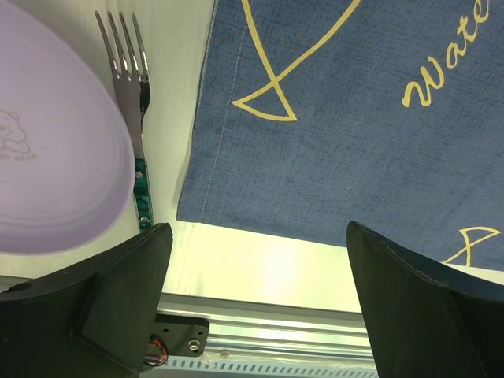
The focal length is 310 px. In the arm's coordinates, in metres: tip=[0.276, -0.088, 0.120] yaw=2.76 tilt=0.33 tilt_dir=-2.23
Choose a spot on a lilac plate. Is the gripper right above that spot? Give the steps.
Lilac plate: at (67, 161)
Where the gripper would land: (246, 144)
Error right in the image ≈ -0.140 m
Error up in the image ≈ -0.010 m
Image right, in the arm's axes = (cos(yaw), sin(yaw)) = (cos(2.76), sin(2.76)) = (-0.928, 0.372)
Image up, in the arm's axes = (-sin(yaw), cos(yaw)) = (-0.372, -0.928)
Move = error right * image right + error up * image up = -0.140 * (-0.928, 0.372) + (-0.010) * (-0.372, -0.928) = (0.134, -0.043) m
New position = tip + move = (0.276, -0.088) + (0.134, -0.043) = (0.410, -0.131) m
Distance to move = sqrt(0.134^2 + (-0.043)^2) = 0.141 m
Lined up (within 0.02 m)? 0.141 >= 0.02, so no
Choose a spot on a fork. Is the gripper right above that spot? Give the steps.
Fork: at (131, 84)
Where the gripper would land: (246, 144)
Error right in the image ≈ -0.077 m
Error up in the image ≈ 0.047 m
Image right, in the arm's axes = (cos(yaw), sin(yaw)) = (cos(2.76), sin(2.76)) = (-0.928, 0.372)
Image up, in the arm's axes = (-sin(yaw), cos(yaw)) = (-0.372, -0.928)
Move = error right * image right + error up * image up = -0.077 * (-0.928, 0.372) + 0.047 * (-0.372, -0.928) = (0.054, -0.072) m
New position = tip + move = (0.276, -0.088) + (0.054, -0.072) = (0.330, -0.160) m
Distance to move = sqrt(0.054^2 + (-0.072)^2) = 0.090 m
Lined up (within 0.02 m)? 0.090 >= 0.02, so no
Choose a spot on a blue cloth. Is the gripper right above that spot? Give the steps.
Blue cloth: at (372, 138)
Where the gripper would land: (246, 144)
Error right in the image ≈ 0.097 m
Error up in the image ≈ 0.002 m
Image right, in the arm's axes = (cos(yaw), sin(yaw)) = (cos(2.76), sin(2.76)) = (-0.928, 0.372)
Image up, in the arm's axes = (-sin(yaw), cos(yaw)) = (-0.372, -0.928)
Move = error right * image right + error up * image up = 0.097 * (-0.928, 0.372) + 0.002 * (-0.372, -0.928) = (-0.091, 0.034) m
New position = tip + move = (0.276, -0.088) + (-0.091, 0.034) = (0.185, -0.054) m
Distance to move = sqrt((-0.091)^2 + 0.034^2) = 0.097 m
Lined up (within 0.02 m)? 0.097 >= 0.02, so no
